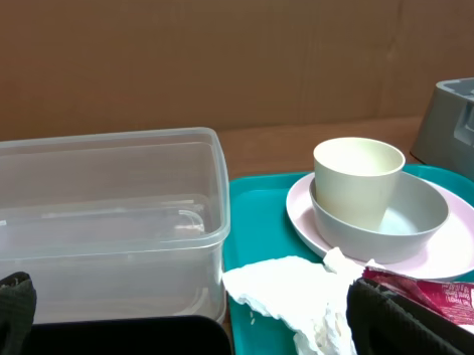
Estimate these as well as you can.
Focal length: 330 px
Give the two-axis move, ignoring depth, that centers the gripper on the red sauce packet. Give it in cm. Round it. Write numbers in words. Twenty-one centimetres to the right, then twelve centimetres down
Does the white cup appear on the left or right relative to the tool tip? Right
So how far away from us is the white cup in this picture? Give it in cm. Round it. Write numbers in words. Thirty-one centimetres
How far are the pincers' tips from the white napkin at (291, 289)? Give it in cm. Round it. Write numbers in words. Eighteen centimetres
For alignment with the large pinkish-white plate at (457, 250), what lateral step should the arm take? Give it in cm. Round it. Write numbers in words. Twenty-four centimetres to the right
